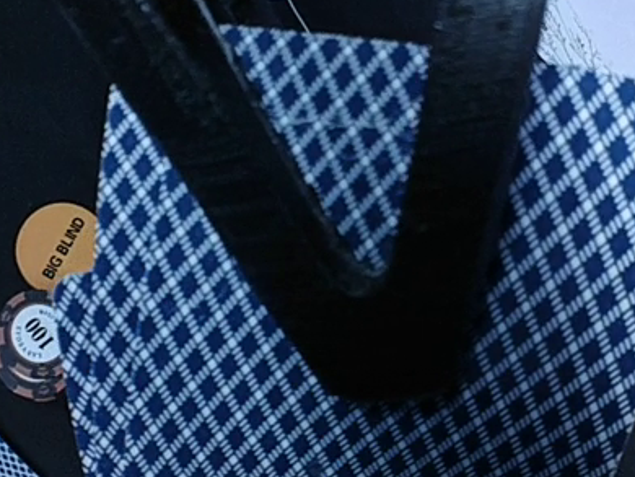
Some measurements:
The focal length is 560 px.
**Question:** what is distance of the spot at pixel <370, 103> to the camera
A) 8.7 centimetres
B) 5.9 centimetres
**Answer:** B

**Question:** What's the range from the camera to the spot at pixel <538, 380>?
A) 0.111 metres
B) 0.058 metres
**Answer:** B

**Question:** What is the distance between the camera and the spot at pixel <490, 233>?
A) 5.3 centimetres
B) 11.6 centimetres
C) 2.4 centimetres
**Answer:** A

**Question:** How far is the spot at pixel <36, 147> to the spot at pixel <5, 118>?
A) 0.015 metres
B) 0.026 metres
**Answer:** B

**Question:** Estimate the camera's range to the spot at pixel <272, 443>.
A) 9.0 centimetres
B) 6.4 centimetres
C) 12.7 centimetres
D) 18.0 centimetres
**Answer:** B

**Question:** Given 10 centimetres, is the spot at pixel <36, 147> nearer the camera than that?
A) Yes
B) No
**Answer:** B

